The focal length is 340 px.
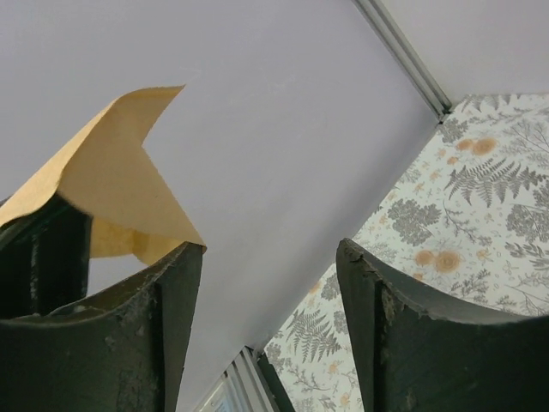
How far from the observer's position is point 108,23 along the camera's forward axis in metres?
0.527

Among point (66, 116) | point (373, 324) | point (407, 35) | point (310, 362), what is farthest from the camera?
point (407, 35)

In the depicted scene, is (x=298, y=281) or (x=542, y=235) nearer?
(x=542, y=235)

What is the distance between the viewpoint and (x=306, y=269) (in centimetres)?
78.7

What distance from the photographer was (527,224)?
47.6 centimetres

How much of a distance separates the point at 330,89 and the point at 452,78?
0.263 m

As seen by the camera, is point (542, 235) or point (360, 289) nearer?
point (360, 289)

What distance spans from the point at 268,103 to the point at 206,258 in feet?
1.103

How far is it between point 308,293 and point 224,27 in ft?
1.801

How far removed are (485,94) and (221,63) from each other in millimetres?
535

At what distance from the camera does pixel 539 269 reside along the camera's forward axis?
0.433 meters

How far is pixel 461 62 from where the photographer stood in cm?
64.9

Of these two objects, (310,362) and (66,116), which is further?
(310,362)

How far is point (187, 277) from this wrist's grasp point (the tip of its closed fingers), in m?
0.040

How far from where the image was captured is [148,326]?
0.087 meters

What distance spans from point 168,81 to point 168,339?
56.3 cm

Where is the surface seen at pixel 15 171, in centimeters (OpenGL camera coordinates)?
(-41.4, 5.8, -53.4)

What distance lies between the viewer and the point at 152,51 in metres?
0.559

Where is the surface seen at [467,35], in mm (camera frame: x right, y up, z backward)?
(342, 303, -587)

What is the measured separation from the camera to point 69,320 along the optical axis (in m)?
0.066

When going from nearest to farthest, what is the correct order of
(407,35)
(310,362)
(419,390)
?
(419,390), (310,362), (407,35)

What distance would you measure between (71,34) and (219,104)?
0.817 ft

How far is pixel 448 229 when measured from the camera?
1.857 ft

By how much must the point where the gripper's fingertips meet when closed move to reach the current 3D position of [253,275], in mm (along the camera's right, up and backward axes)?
(-41, -134, -594)

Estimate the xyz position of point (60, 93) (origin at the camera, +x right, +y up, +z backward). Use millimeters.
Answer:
(-338, 181, -529)

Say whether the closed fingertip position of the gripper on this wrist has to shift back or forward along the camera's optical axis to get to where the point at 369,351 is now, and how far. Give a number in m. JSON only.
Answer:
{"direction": "back", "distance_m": 0.046}

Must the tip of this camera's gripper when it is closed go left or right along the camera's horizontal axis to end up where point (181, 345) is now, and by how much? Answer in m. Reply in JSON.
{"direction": "left", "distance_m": 0.030}
